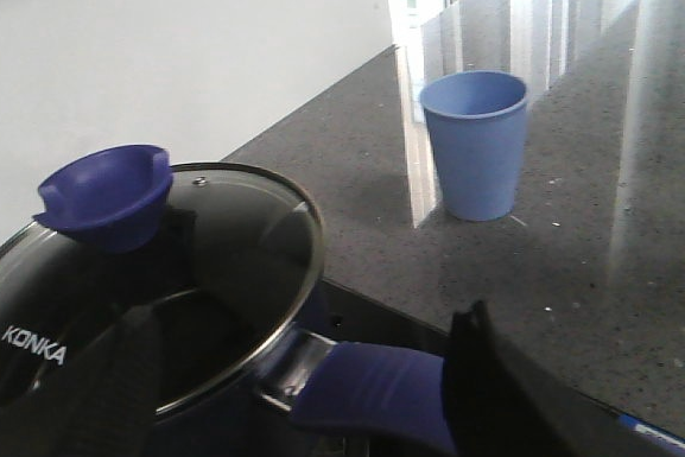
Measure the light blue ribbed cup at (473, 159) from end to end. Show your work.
True size ≈ 12.2 cm
Edge pixels: (473, 71), (473, 220)
Size in pixels = 220 - 71 = 149 px
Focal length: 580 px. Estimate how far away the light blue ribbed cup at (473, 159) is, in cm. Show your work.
Depth = focal length × true size / size in pixels = 580 × 12.2 / 149 = 47.5 cm
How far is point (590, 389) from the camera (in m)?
0.349
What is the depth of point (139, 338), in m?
0.096
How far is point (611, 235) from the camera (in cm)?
45.4
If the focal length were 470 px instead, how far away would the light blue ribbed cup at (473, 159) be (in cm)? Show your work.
Depth = focal length × true size / size in pixels = 470 × 12.2 / 149 = 38.5 cm
